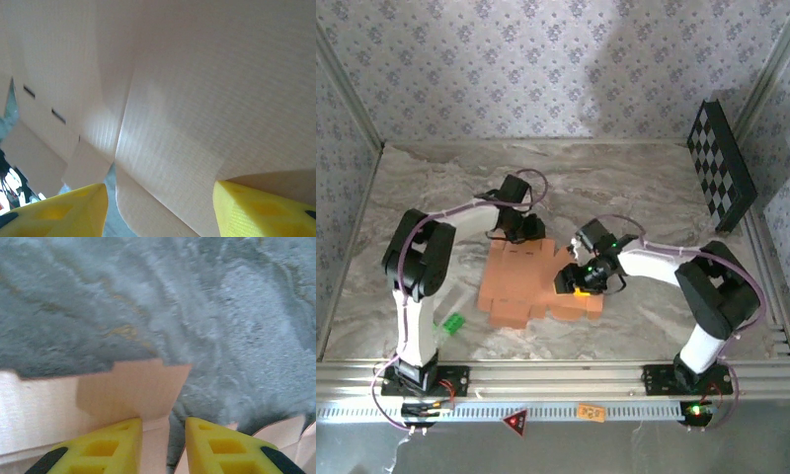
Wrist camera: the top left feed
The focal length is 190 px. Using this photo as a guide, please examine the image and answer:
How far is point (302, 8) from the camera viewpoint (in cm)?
5.7

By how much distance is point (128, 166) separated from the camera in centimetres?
13.1

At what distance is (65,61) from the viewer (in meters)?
0.136

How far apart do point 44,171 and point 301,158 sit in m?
0.249

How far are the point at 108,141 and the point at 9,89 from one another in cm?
16.4

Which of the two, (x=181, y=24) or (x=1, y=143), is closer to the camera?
(x=181, y=24)

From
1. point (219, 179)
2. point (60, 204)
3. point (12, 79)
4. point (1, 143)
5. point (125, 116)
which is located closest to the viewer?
point (60, 204)

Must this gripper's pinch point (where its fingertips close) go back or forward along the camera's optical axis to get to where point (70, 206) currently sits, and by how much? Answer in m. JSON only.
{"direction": "back", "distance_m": 0.023}

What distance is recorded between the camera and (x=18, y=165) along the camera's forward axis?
0.854ft

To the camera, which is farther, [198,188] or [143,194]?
[143,194]

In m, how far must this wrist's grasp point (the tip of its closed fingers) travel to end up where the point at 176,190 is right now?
0.022

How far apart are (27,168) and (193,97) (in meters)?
0.256

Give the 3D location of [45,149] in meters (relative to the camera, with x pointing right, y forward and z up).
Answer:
(-0.125, 0.211, -0.034)

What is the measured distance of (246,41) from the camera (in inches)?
2.67

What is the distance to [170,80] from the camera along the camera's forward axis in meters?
0.091

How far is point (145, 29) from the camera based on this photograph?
0.295 feet

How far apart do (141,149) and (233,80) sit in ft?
0.222

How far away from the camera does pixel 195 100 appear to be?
3.41 inches

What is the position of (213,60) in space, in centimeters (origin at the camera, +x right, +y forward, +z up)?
(2.2, 7.7, 2.3)

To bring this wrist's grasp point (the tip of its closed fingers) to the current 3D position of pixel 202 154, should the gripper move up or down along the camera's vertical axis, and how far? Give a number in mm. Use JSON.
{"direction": "up", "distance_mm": 18}

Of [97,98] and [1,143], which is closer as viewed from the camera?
[97,98]

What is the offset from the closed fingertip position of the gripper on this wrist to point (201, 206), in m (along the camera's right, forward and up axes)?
(0.023, 0.012, -0.013)

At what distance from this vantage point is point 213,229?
0.107 meters

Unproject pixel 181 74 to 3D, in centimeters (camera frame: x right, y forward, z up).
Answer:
(1.0, 8.6, 2.0)

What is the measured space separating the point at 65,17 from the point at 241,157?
0.426 feet

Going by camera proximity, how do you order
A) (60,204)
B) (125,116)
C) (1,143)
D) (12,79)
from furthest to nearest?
1. (1,143)
2. (12,79)
3. (125,116)
4. (60,204)

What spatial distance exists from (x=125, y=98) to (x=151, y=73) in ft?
0.083
